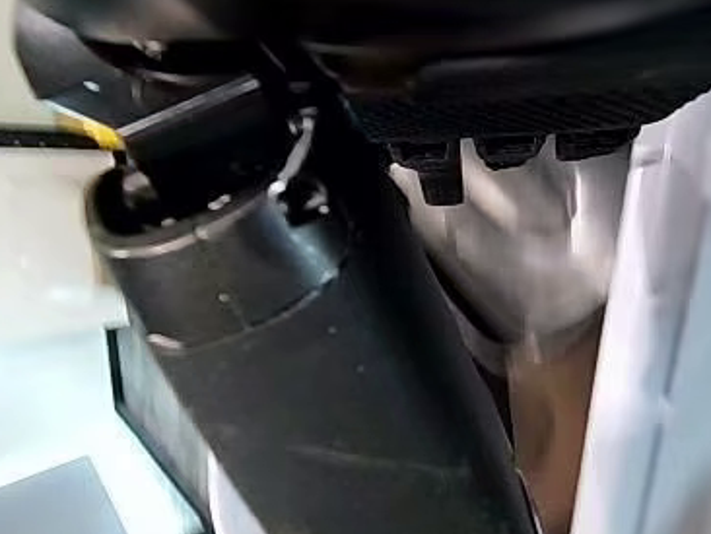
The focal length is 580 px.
How far does the camera sit from the point at (x=360, y=245)? Use centimeters. Number only.
=> 7.2
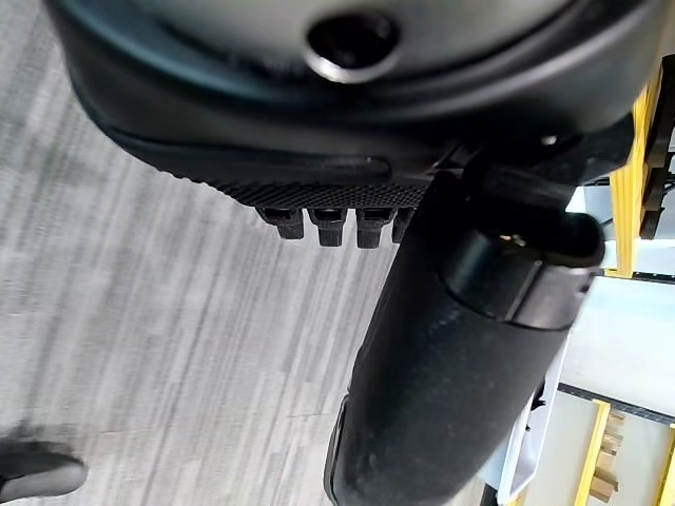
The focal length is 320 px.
How far does the camera sit from the point at (x=314, y=447)? Use centimeters. Number only.
=> 92.3
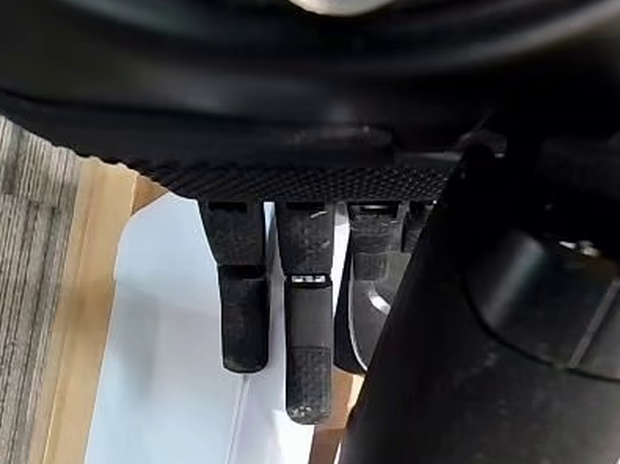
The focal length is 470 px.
How far does the camera sit from the point at (x=446, y=362)? Use centimeters. Number only.
=> 6.5
